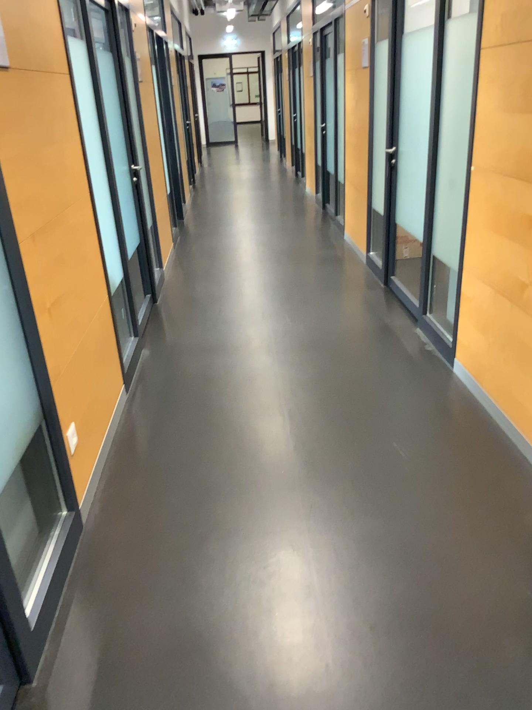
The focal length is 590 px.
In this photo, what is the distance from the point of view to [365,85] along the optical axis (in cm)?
471

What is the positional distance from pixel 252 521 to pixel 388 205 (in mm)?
3133

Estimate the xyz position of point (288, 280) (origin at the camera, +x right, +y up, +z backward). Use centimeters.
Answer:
(19, 55, -486)

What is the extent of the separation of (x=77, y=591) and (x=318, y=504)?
91 cm

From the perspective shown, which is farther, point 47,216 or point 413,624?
point 47,216

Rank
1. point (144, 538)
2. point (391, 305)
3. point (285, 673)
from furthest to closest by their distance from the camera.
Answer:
point (391, 305), point (144, 538), point (285, 673)

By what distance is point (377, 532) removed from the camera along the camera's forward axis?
211cm

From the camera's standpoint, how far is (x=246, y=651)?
66.5 inches

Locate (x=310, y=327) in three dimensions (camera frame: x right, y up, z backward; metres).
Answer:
(0.31, 0.13, -3.94)

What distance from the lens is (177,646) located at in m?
1.72

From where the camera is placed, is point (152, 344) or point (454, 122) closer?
point (454, 122)

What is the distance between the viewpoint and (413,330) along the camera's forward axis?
151 inches

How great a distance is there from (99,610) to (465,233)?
2.21 meters

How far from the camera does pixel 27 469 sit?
6.07 ft

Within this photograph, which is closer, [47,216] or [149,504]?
[47,216]

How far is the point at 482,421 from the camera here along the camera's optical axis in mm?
2748

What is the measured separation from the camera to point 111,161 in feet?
10.9

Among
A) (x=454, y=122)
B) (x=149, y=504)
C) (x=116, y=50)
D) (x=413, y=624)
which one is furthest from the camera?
(x=116, y=50)

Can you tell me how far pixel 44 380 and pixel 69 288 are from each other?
1.68 feet

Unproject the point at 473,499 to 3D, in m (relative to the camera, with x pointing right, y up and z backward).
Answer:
(0.80, -0.58, -2.25)

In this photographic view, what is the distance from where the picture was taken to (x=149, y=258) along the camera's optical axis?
14.9 ft

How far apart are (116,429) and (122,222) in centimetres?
133

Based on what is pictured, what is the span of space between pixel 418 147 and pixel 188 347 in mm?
2094
